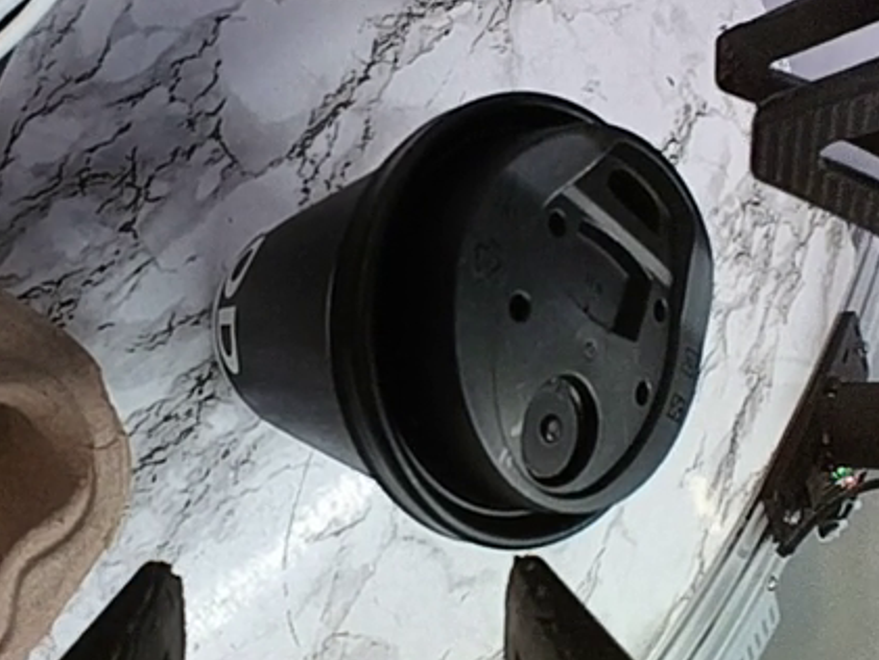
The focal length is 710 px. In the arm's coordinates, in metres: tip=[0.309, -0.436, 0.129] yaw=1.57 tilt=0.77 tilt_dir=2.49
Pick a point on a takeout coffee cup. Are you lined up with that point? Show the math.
Takeout coffee cup: pixel (474, 326)
Going straight down, the gripper lands at: (139, 467)
Offset right in the image ≈ 0.021 m
Offset up in the image ≈ 0.039 m
Image right, in the arm's axes = (cos(yaw), sin(yaw)) = (cos(1.57), sin(1.57)) = (0.001, 1.000)
Image up, in the arm's axes = (-sin(yaw), cos(yaw)) = (-1.000, 0.001)
Move = offset right × image right + offset up × image up = 0.021 × (0.001, 1.000) + 0.039 × (-1.000, 0.001) = (-0.039, 0.021) m
New position = tip + move = (0.309, -0.436) + (-0.039, 0.021) = (0.270, -0.415) m
Length of the move = √((-0.039)² + 0.021²) = 0.044 m
Lined up (within 0.02 m)? 0.044 ≥ 0.02, so no
